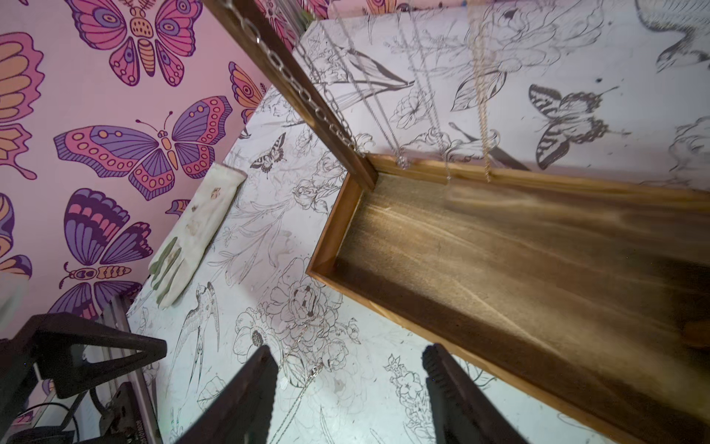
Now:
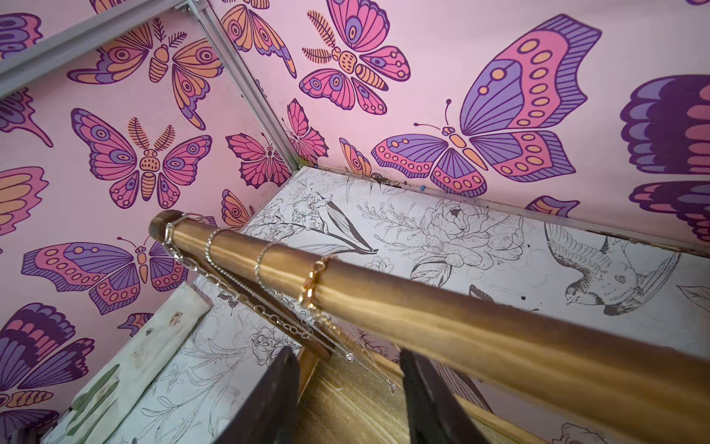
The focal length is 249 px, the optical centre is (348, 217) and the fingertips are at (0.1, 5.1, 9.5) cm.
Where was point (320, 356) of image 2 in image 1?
[365, 185]
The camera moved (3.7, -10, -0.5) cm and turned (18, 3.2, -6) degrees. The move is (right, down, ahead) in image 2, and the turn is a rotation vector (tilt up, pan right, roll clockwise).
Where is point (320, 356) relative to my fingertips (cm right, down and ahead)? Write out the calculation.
Match in image 1: (365, 185)
Lens distortion: small, but non-square pixels can throw off triangulation
Depth by eye ≈ 30.8 cm
Right of the camera ≈ -3.5 cm
Down from the camera ≈ 15.9 cm
From the fingertips = (right, down, depth) − fingertips = (-3.5, 15.9, 30.8) − (0.1, 5.1, 9.5) = (-3.6, 10.8, 21.3) cm
Between the fingers? no
